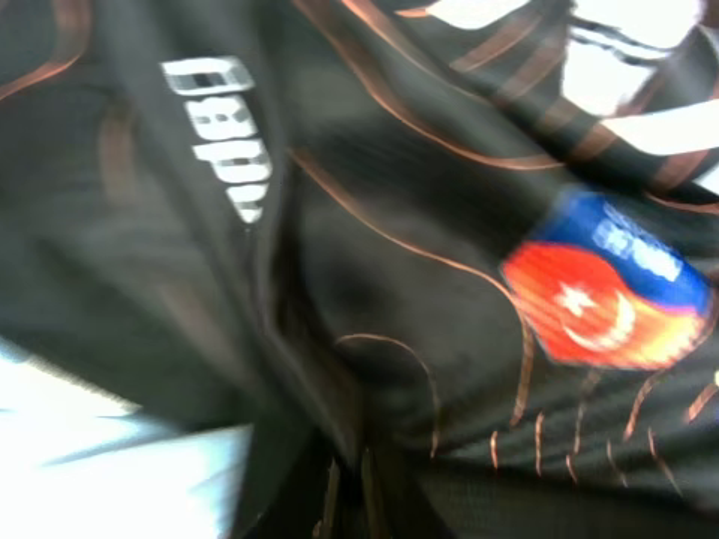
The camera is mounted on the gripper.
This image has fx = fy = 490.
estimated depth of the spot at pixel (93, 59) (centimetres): 10.7
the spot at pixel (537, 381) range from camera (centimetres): 10.0
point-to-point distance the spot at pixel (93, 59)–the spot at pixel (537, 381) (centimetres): 11.9
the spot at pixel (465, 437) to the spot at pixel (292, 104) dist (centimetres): 7.9
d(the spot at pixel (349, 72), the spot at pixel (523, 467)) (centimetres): 8.9
